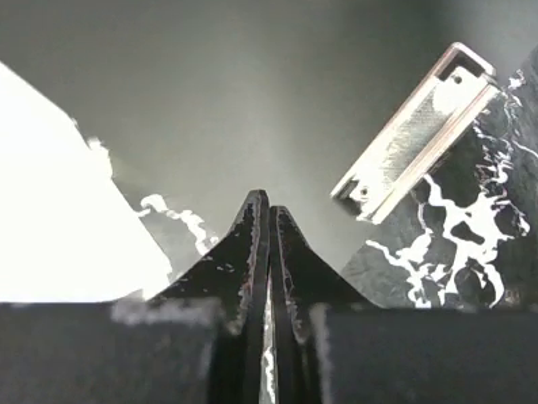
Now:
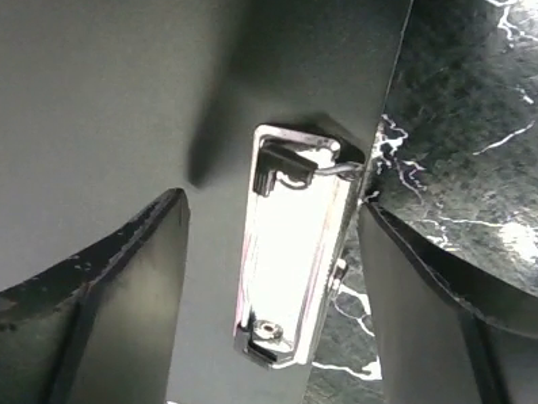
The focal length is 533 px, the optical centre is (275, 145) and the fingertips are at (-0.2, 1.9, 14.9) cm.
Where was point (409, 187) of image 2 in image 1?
[507, 114]
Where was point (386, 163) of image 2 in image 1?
[504, 95]
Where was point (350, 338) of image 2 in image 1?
[401, 222]
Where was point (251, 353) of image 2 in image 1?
[345, 203]
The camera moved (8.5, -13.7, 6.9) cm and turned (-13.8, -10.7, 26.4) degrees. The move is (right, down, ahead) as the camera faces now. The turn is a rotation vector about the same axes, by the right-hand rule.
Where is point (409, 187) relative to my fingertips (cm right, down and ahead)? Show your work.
In image 1: (507, 114)
Lens distortion: small
Without the rotation = (507, 114) rotated by (13.8, 10.7, -26.4) degrees = (578, -172)
Disparity in y = -172 - 187 = -359 px
Pixels from centre = -172 - 145 = -317 px
Depth = (focal length * move down - pixels from centre * move ahead) / disparity = (533 * (-13.7) - (-317) * 6.9) / (-359) = (-7302.1 - (-2187.3)) / (-359) = -5114.8 / (-359) = 14.2 cm
Right of the camera = (x - centre x) * depth / focal length = (409 - 275) * 14.2 / 533 = 3.6 cm
Down from the camera = (y - centre y) * depth / focal length = (187 - 145) * 14.2 / 533 = 1.1 cm
Offset = (right, down, depth) - fingertips = (3.6, 1.1, 14.2) - (-0.2, 1.9, 14.9) = (3.8, -0.8, -0.7) cm
Would closing now pinch that exact spot? maybe
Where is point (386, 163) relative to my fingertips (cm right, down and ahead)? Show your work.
In image 1: (504, 95)
Lens distortion: small
Without the rotation = (504, 95) rotated by (13.8, 10.7, -26.4) degrees = (566, -193)
Disparity in y = -193 - 163 = -356 px
Pixels from centre = -193 - 145 = -338 px
Depth = (focal length * move down - pixels from centre * move ahead) / disparity = (533 * (-13.7) - (-338) * 6.9) / (-356) = (-7302.1 - (-2332.2)) / (-356) = -4969.9 / (-356) = 14.0 cm
Right of the camera = (x - centre x) * depth / focal length = (386 - 275) * 14.0 / 533 = 2.9 cm
Down from the camera = (y - centre y) * depth / focal length = (163 - 145) * 14.0 / 533 = 0.5 cm
Offset = (right, down, depth) - fingertips = (2.9, 0.5, 14.0) - (-0.2, 1.9, 14.9) = (3.1, -1.4, -0.9) cm
Would closing now pinch that exact spot? maybe
